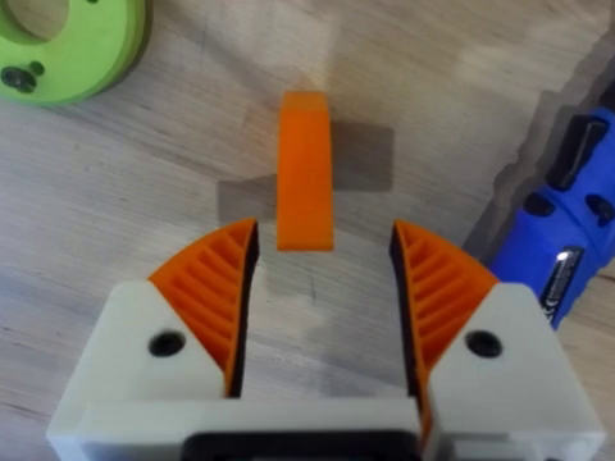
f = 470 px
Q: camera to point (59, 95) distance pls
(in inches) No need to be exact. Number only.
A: 8
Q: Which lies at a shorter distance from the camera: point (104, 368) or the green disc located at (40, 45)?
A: point (104, 368)
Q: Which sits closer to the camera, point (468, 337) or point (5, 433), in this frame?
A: point (468, 337)
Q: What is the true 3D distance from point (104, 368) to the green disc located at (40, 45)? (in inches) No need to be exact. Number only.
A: 6
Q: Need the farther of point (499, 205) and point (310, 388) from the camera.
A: point (310, 388)
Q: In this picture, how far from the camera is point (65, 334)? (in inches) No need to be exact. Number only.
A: 11
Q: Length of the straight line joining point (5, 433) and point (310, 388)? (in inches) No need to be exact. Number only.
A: 8
